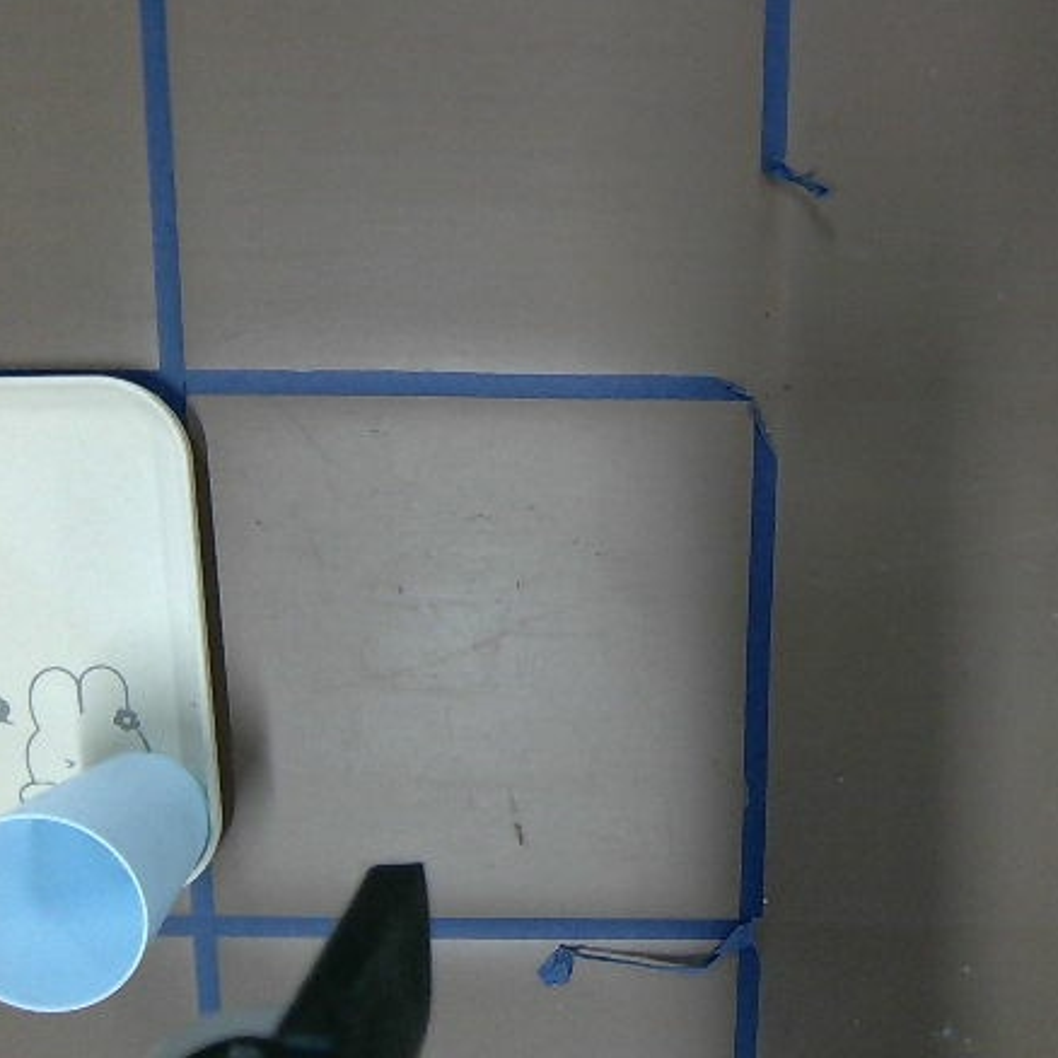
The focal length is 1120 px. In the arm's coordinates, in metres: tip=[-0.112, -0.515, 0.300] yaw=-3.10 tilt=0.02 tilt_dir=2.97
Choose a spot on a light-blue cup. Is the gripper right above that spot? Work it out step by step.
Light-blue cup: pixel (51, 899)
Spot straight below the gripper: (714, 534)
Gap right in the picture ≈ -0.269 m
Gap up in the picture ≈ -0.136 m
Picture right, in the arm's axes = (cos(yaw), sin(yaw)) = (cos(-3.10), sin(-3.10)) = (-0.999, -0.042)
Picture up, in the arm's axes = (-sin(yaw), cos(yaw)) = (0.042, -0.999)
Move = gap right * picture right + gap up * picture up = -0.269 * (-0.999, -0.042) + (-0.136) * (0.042, -0.999) = (0.263, 0.147) m
Goal = tip + move = (-0.112, -0.515) + (0.263, 0.147) = (0.151, -0.368) m
Distance to move = sqrt(0.263^2 + 0.147^2) = 0.301 m
Lined up (within 0.02 m)? 0.301 >= 0.02, so no
